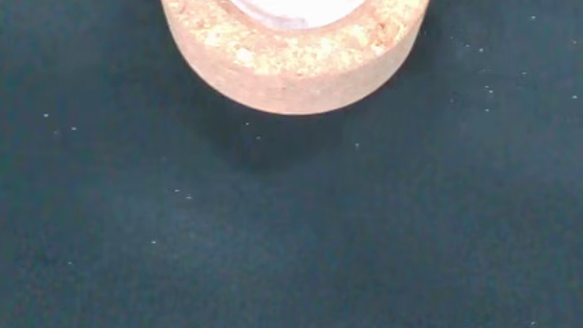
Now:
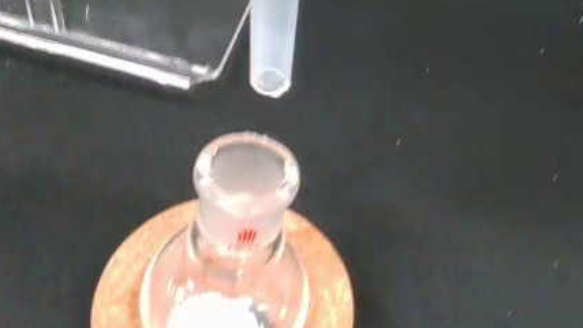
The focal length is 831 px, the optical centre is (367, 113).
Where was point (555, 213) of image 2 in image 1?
out of view
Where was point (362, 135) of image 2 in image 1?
out of view
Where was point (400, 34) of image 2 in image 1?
out of view
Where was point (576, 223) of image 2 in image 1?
out of view
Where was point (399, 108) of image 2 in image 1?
out of view
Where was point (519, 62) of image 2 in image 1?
out of view
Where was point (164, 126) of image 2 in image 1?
out of view
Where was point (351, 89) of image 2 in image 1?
out of view
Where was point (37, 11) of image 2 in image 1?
out of view
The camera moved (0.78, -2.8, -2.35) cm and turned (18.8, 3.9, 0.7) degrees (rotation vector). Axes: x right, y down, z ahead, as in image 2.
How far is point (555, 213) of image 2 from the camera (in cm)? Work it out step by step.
In image 1: out of view, so can't triangulate
Depth by eye ≈ 33.5 cm
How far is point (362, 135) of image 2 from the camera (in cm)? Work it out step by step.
In image 1: out of view, so can't triangulate
Depth by eye ≈ 34.5 cm
